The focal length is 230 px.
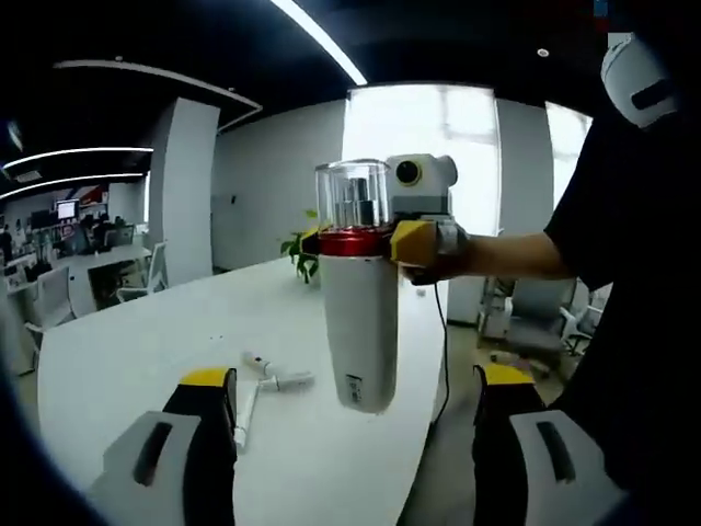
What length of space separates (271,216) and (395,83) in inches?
93.86

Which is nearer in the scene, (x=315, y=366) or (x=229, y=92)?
(x=315, y=366)

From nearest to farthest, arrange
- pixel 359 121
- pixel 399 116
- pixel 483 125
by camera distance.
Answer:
1. pixel 483 125
2. pixel 399 116
3. pixel 359 121

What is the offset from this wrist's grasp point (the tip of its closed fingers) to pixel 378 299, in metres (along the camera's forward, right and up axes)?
(-0.004, 0.015, 0.031)

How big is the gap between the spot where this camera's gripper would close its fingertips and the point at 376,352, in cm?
1.5

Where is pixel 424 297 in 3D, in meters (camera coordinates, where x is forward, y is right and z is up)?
(1.031, 0.322, -0.161)

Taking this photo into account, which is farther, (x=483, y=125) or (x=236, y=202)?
(x=236, y=202)

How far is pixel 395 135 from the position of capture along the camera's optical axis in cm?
229.7

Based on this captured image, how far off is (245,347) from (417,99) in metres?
2.814

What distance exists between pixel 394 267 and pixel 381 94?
9.686 feet

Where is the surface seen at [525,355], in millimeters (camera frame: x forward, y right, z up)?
(1401, 1395, -760)

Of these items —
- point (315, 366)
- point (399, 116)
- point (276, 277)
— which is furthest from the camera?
point (399, 116)

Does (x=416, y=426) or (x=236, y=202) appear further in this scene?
(x=236, y=202)

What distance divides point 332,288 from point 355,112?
2.944 metres

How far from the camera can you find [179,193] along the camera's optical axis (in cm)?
218.3

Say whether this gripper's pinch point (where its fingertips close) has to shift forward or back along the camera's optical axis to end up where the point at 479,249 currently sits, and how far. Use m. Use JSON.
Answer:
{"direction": "forward", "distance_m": 0.150}

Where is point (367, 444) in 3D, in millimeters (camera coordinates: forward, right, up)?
(304, 22, -308)

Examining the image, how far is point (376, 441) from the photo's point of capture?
1.025 feet

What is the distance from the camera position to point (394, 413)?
14.94 inches

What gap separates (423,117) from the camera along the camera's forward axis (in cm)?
213.8

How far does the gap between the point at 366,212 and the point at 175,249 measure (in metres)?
3.123

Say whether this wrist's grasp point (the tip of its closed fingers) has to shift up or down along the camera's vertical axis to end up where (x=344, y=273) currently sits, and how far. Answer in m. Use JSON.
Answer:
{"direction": "up", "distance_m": 0.045}

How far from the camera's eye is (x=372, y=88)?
2.241 m

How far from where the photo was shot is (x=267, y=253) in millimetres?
3114

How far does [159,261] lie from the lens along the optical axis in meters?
1.457

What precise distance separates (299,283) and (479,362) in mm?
1647

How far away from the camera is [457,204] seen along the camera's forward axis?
2193 mm
